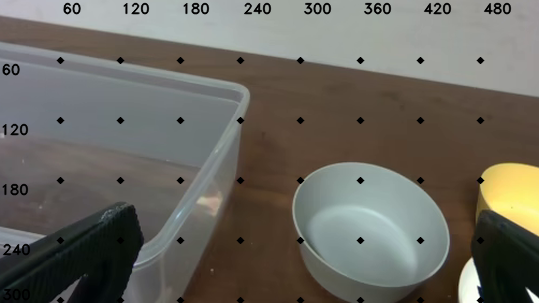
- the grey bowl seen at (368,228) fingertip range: 236mm
